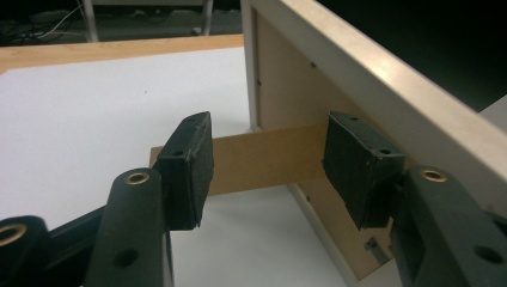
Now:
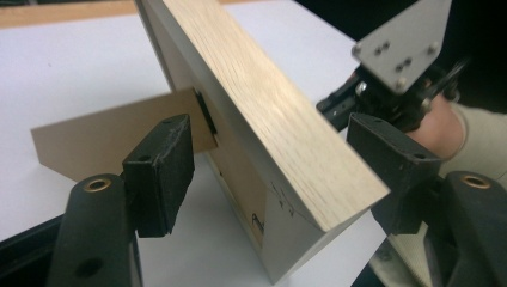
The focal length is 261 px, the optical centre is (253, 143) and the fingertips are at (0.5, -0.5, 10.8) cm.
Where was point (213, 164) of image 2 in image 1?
[300, 191]
